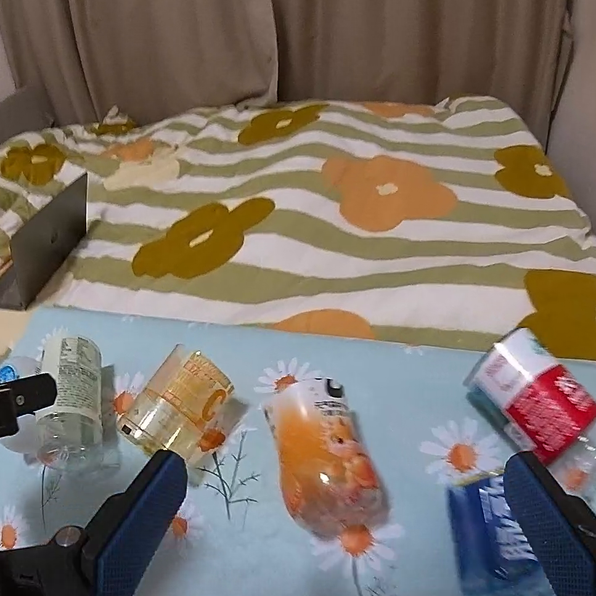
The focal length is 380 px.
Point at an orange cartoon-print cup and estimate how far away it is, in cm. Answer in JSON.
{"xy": [332, 488], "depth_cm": 20.3}
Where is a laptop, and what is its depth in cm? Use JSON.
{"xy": [40, 246], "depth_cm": 61.8}
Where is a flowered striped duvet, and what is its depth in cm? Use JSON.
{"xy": [376, 221], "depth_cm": 71.4}
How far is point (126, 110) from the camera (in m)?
1.221
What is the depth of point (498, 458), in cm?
26.2
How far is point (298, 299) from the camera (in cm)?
54.9
